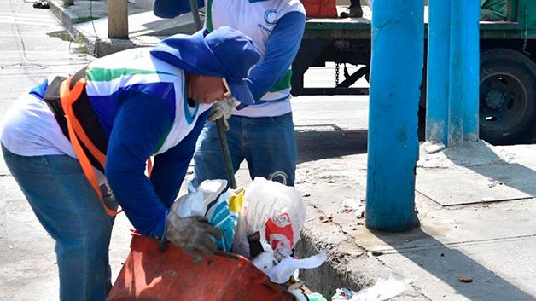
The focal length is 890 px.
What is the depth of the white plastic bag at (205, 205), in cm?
364.3
